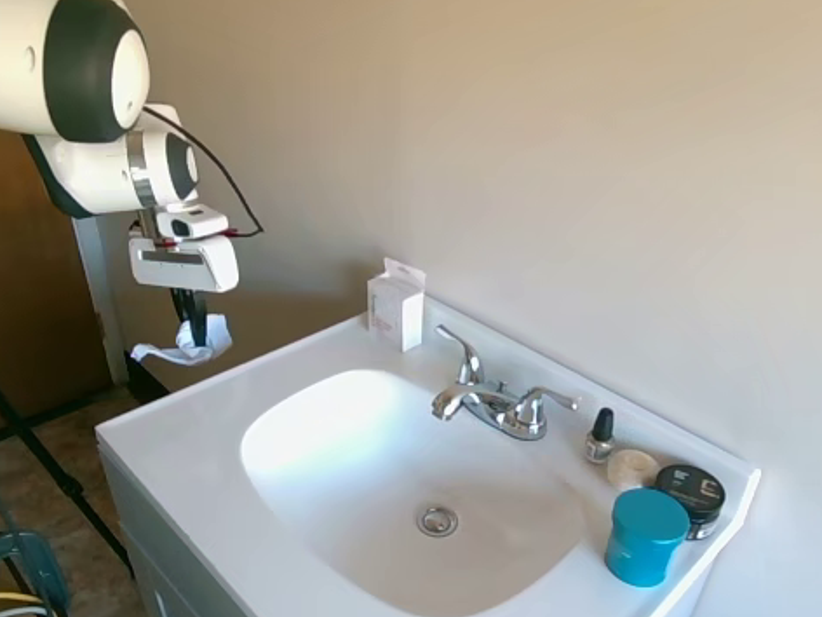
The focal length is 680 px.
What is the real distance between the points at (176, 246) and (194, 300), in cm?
9.1
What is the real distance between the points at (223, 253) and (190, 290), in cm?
9.2
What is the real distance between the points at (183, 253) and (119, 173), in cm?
16.6
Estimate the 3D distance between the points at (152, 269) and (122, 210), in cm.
16.5
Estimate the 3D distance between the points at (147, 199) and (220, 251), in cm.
12.5
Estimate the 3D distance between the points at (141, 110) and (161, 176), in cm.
12.2
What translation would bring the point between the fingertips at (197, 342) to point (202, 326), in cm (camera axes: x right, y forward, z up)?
1.2, -1.1, 2.4
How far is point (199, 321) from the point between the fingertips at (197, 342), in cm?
3.8
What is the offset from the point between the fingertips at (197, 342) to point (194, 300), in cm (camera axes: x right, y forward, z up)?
0.8, -4.3, 6.1
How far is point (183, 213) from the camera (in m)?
0.949
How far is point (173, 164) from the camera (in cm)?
84.0
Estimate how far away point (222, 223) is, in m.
0.956
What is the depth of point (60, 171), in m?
0.781
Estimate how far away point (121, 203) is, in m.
0.851
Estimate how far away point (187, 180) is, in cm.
86.3
